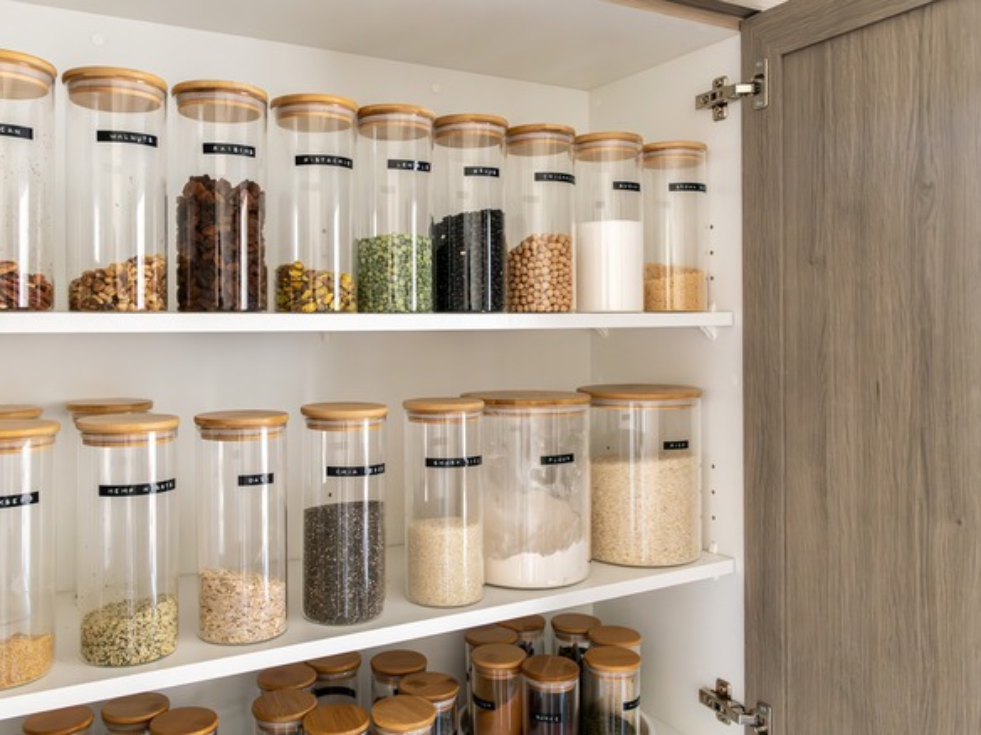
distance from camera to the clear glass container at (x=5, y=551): 88 cm
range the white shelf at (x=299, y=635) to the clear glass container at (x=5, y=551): 27 cm
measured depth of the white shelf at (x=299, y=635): 98 cm
